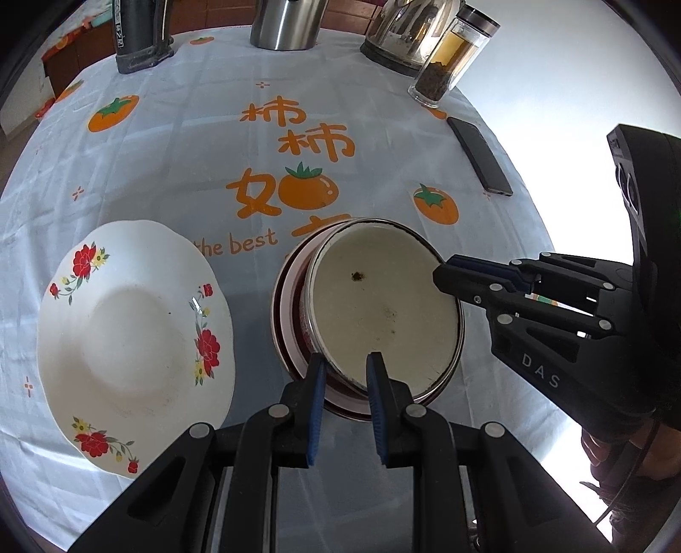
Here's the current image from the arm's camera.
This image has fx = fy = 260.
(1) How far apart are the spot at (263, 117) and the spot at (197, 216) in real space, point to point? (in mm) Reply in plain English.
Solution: The real-world distance between the spot at (263, 117) and the spot at (197, 216) is approximately 151 mm.
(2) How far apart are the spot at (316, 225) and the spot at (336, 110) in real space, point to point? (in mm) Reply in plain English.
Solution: The real-world distance between the spot at (316, 225) and the spot at (336, 110) is approximately 187 mm.
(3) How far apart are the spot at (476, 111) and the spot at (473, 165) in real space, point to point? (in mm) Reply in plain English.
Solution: The real-world distance between the spot at (476, 111) and the spot at (473, 165) is approximately 253 mm.
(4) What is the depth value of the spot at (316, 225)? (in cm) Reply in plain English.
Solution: The spot at (316, 225) lies at roughly 22.4 cm from the camera.
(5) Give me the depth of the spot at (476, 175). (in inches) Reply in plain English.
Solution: The estimated depth of the spot at (476, 175) from the camera is 12.8 in.
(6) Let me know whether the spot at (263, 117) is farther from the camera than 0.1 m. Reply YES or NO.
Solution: YES
